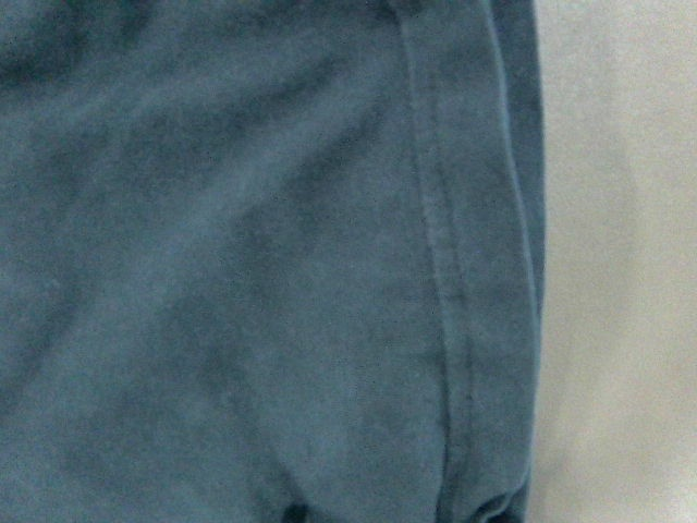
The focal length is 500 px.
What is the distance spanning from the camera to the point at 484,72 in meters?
0.119

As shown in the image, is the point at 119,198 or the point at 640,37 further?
the point at 119,198

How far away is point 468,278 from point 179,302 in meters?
0.080

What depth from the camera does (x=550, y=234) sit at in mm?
126

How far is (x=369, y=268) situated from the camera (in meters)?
0.130

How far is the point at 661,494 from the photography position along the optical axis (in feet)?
0.429

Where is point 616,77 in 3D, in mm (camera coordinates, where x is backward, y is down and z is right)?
(-118, -43, 63)

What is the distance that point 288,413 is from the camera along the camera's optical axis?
0.141 metres

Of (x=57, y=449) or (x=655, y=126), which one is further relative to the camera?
(x=57, y=449)

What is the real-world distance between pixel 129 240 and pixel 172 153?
2.9 cm

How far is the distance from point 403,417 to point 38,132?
12.4 centimetres

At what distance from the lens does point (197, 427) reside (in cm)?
14.6

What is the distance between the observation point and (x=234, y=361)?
0.472 feet

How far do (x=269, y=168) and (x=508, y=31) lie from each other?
0.214ft

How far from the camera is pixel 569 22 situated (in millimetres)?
118

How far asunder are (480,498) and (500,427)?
0.066ft

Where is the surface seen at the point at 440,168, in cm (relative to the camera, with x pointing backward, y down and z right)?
(-12.3, -2.2, 2.2)

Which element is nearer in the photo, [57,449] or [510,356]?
[510,356]

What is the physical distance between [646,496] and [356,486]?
76 millimetres

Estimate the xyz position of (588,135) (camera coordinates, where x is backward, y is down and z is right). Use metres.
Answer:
(-0.121, -0.030, 0.057)

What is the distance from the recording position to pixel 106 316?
0.145 meters
